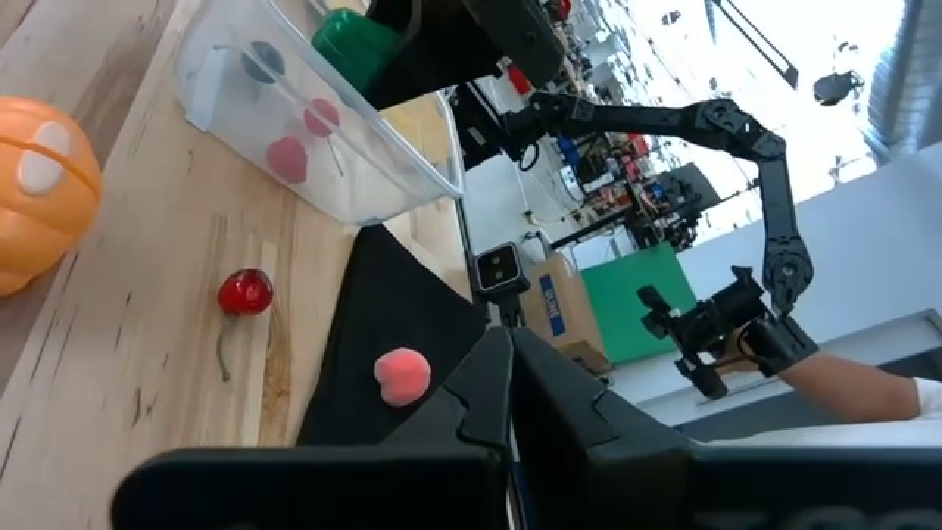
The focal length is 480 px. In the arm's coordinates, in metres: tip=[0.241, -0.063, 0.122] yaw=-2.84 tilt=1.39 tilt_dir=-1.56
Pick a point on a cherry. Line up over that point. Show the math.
Cherry: at (246, 292)
Going straight down, the gripper lands at: (149, 506)
Offset right in the picture ≈ -0.012 m (measured parallel to the ground, though from here the point appears right of the landing spot)
Offset up in the picture ≈ 0.085 m
Picture right, in the arm's axes = (cos(yaw), sin(yaw)) = (cos(-2.84), sin(-2.84)) = (-0.955, -0.297)
Picture up, in the arm's axes = (-sin(yaw), cos(yaw)) = (0.297, -0.955)
Move = offset right × picture right + offset up × picture up = -0.012 × (-0.955, -0.297) + 0.085 × (0.297, -0.955) = (0.037, -0.078) m
Target = tip + move = (0.241, -0.063) + (0.037, -0.078) = (0.278, -0.141) m
Length of the move = √(0.037² + (-0.078)²) = 0.086 m
Lined up before the move (within 0.02 m)? 0.086 ≥ 0.02, so no
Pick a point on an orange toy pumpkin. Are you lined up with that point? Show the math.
Orange toy pumpkin: at (50, 174)
Going straight down, the gripper lands at: (149, 506)
Offset right in the picture ≈ -0.090 m
Offset up in the picture ≈ 0.058 m
Picture right, in the arm's axes = (cos(yaw), sin(yaw)) = (cos(-2.84), sin(-2.84)) = (-0.955, -0.297)
Picture up, in the arm's axes = (-sin(yaw), cos(yaw)) = (0.297, -0.955)
Move = offset right × picture right + offset up × picture up = -0.090 × (-0.955, -0.297) + 0.058 × (0.297, -0.955) = (0.103, -0.029) m
Target = tip + move = (0.241, -0.063) + (0.103, -0.029) = (0.344, -0.092) m
Length of the move = √(0.103² + (-0.029)²) = 0.107 m
Lined up (within 0.02 m)? 0.107 ≥ 0.02, so no
